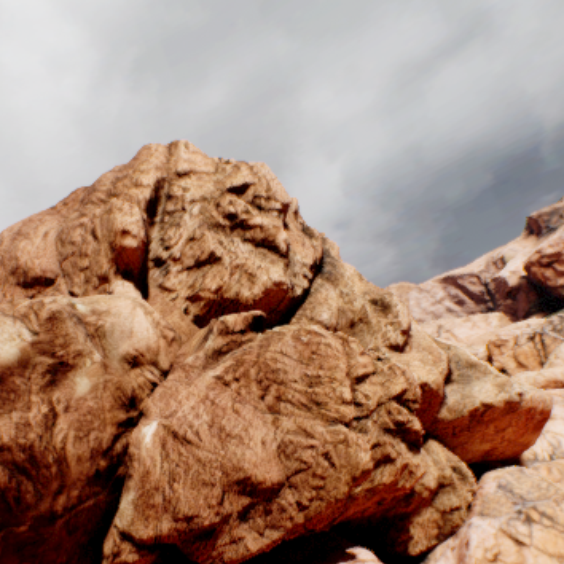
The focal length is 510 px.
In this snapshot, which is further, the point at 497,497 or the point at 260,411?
the point at 497,497

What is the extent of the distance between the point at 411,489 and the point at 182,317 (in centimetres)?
1426

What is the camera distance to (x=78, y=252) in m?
25.6

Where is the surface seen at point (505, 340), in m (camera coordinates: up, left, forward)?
(-7.72, -27.93, 67.18)

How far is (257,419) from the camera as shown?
1976 cm

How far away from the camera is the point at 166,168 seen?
1151 inches

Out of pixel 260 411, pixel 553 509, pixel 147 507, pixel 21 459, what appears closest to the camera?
pixel 21 459

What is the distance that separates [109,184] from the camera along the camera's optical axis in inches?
1159

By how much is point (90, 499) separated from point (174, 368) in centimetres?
733

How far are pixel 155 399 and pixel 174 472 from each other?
3.45 meters

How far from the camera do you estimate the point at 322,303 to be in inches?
1077

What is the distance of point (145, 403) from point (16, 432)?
6540mm

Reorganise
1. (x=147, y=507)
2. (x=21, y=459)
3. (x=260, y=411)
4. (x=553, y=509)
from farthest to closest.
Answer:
(x=553, y=509) > (x=260, y=411) > (x=147, y=507) > (x=21, y=459)

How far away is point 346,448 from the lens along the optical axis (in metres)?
19.5

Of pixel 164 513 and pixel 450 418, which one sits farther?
pixel 450 418

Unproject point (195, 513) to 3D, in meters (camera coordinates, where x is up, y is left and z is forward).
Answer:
(-8.63, 3.24, 17.77)

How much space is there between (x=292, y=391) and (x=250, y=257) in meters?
8.27

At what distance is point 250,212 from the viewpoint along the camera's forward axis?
27525mm

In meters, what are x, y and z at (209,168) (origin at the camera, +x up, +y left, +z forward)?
(6.29, 4.24, 29.83)

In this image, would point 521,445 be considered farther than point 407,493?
Yes

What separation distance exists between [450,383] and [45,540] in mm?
20255

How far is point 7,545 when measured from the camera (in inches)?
551

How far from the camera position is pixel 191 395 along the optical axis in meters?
19.9
